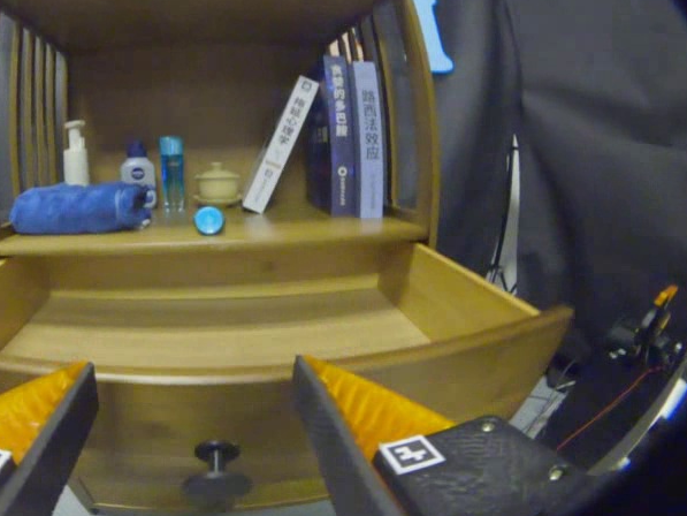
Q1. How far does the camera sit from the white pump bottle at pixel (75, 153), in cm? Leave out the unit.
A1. 47.9

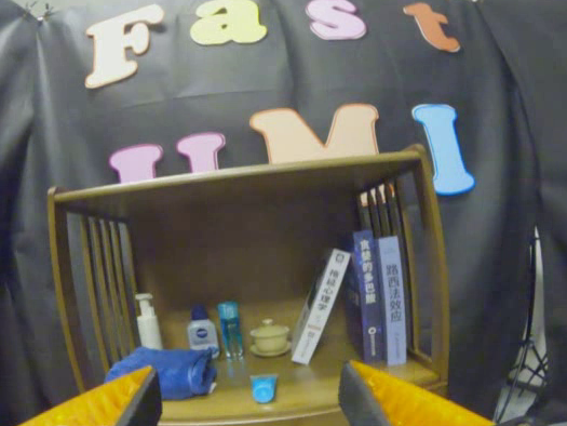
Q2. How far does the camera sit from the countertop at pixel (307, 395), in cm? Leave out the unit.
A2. 46.4

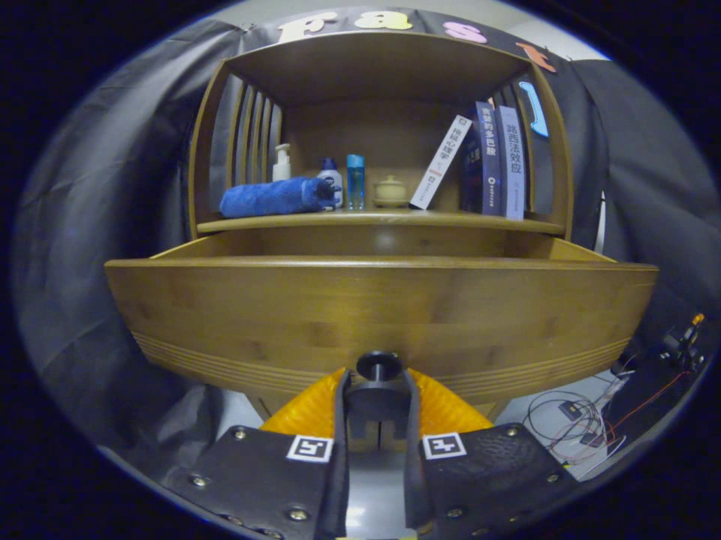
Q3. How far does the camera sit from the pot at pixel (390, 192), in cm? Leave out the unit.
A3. 49.4

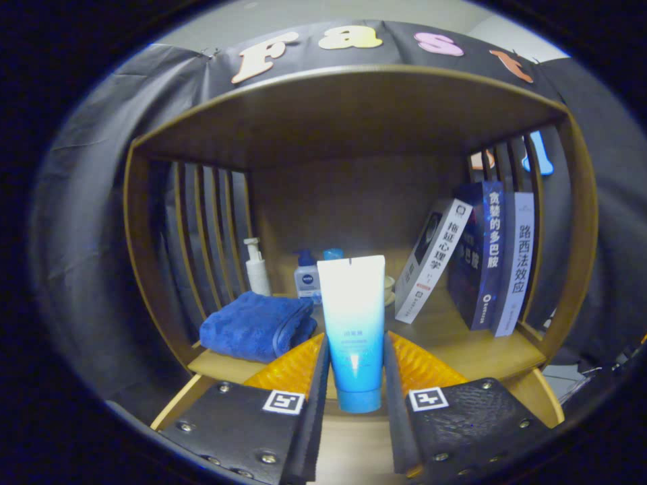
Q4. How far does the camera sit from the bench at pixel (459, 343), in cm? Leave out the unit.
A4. 24.8

